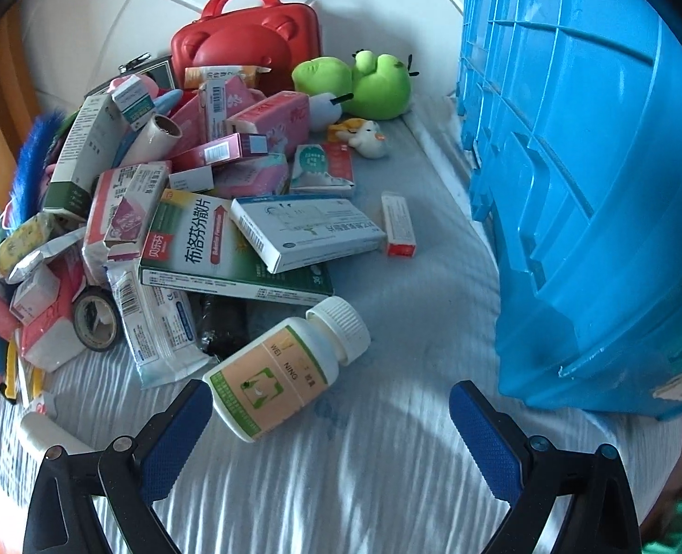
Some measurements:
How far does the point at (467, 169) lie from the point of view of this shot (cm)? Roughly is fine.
35 centimeters

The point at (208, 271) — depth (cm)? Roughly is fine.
17 centimeters

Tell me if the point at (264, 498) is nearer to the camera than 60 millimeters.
no

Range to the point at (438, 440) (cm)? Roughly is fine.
16 centimeters

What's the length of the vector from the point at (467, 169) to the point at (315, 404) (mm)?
350 millimeters

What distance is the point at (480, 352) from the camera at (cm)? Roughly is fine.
20 centimeters

